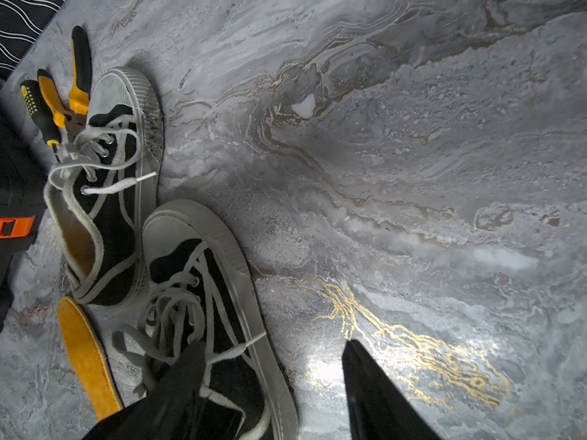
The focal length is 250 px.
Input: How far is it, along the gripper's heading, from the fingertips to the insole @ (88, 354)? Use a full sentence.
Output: The forward offset of the insole @ (88, 354) from the gripper's fingertips along the approach axis is 0.162 metres.
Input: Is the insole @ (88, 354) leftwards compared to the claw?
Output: Yes
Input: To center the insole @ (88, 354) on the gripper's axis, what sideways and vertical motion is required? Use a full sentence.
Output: To line the gripper up with the insole @ (88, 354) in its own frame, it should move 0.264 metres left and 0.228 metres down.
